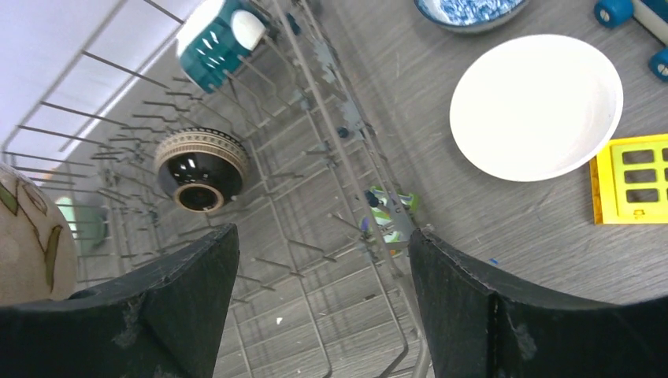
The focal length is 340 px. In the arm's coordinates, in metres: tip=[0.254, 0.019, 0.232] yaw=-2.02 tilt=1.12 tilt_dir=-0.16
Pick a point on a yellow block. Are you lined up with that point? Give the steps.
Yellow block: pixel (629, 202)
Going straight down, the gripper lands at: (439, 244)
Offset right in the picture ≈ 0.144 m
Offset up in the picture ≈ 0.027 m
Picture right, in the arm's axes = (cos(yaw), sin(yaw)) = (cos(-2.02), sin(-2.02)) = (-0.434, -0.901)
Picture up, in the arm's axes = (-sin(yaw), cos(yaw)) = (0.901, -0.434)
Move = offset right × picture right + offset up × picture up = 0.144 × (-0.434, -0.901) + 0.027 × (0.901, -0.434) = (-0.038, -0.141) m
Goal = tip + move = (0.254, 0.019) + (-0.038, -0.141) = (0.216, -0.122) m
Distance to move = √((-0.038)² + (-0.141)²) = 0.146 m
Lined up (within 0.02 m)? 0.146 ≥ 0.02, so no
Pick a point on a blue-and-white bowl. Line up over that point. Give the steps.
Blue-and-white bowl: pixel (467, 16)
Going straight down, the gripper lands at: (439, 244)
Offset right in the picture ≈ 0.044 m
Offset up in the picture ≈ 0.224 m
Picture right, in the arm's axes = (cos(yaw), sin(yaw)) = (cos(-2.02), sin(-2.02)) = (-0.434, -0.901)
Picture up, in the arm's axes = (-sin(yaw), cos(yaw)) = (0.901, -0.434)
Move = offset right × picture right + offset up × picture up = 0.044 × (-0.434, -0.901) + 0.224 × (0.901, -0.434) = (0.183, -0.137) m
Goal = tip + move = (0.254, 0.019) + (0.183, -0.137) = (0.437, -0.118) m
Distance to move = √(0.183² + (-0.137)²) = 0.229 m
Already lined up (within 0.02 m)? 0.229 ≥ 0.02, so no
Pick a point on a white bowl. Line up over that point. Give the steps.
White bowl: pixel (539, 96)
Going straight down, the gripper lands at: (439, 244)
Offset right in the picture ≈ 0.095 m
Offset up in the picture ≈ 0.114 m
Picture right, in the arm's axes = (cos(yaw), sin(yaw)) = (cos(-2.02), sin(-2.02)) = (-0.434, -0.901)
Picture up, in the arm's axes = (-sin(yaw), cos(yaw)) = (0.901, -0.434)
Move = offset right × picture right + offset up × picture up = 0.095 × (-0.434, -0.901) + 0.114 × (0.901, -0.434) = (0.061, -0.135) m
Goal = tip + move = (0.254, 0.019) + (0.061, -0.135) = (0.315, -0.116) m
Distance to move = √(0.061² + (-0.135)²) = 0.148 m
Already lined up (within 0.02 m)? 0.148 ≥ 0.02, so no
